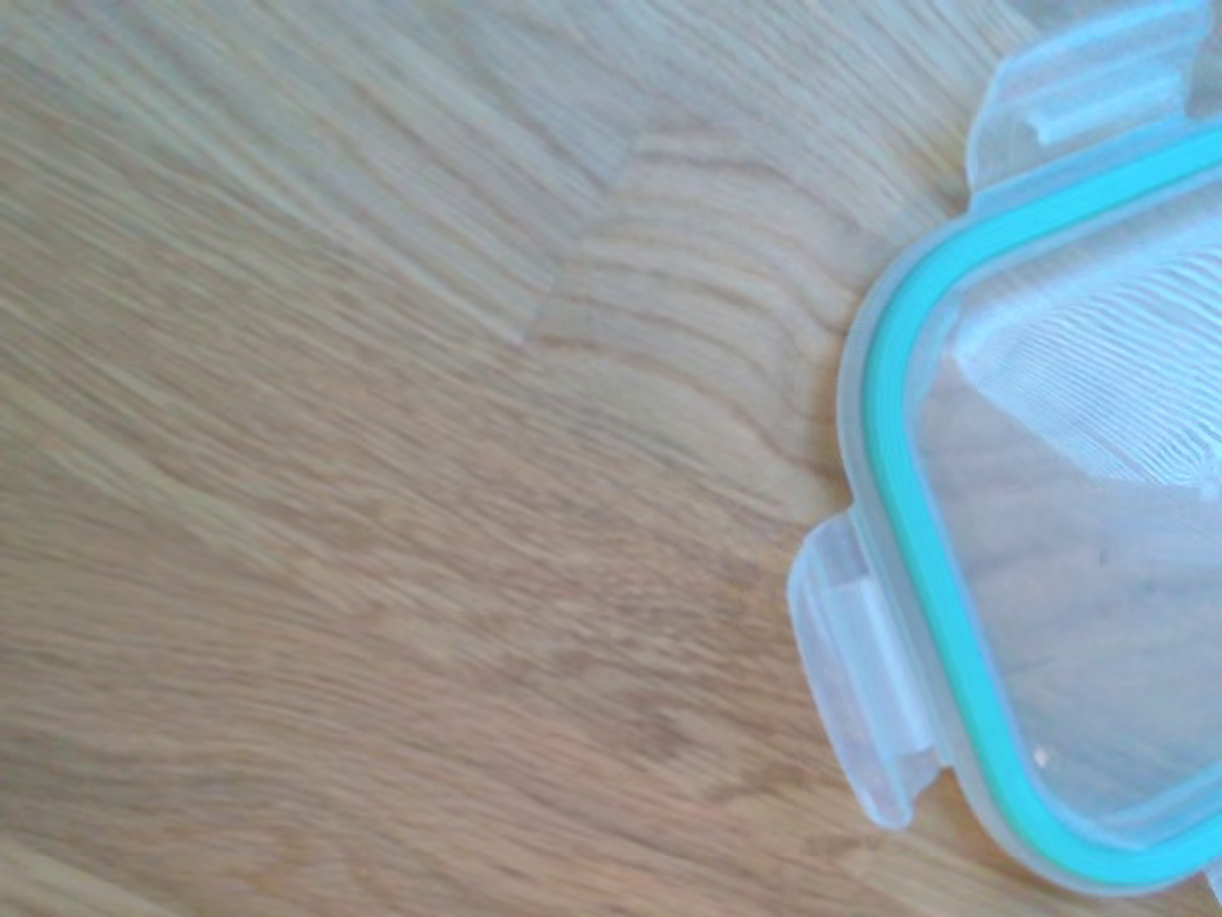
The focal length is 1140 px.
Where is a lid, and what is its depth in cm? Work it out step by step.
Pixel: (1007, 612)
Opposite edges: (1006, 65), (1006, 845)
Apparent span = 845 - 65 = 780 px
True span ≈ 14.4 cm
Distance = focal length × true span / apparent span = 1140 × 14.4 / 780 = 21.0 cm
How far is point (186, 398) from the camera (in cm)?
17.7
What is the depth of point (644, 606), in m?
0.195
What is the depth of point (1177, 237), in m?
0.224
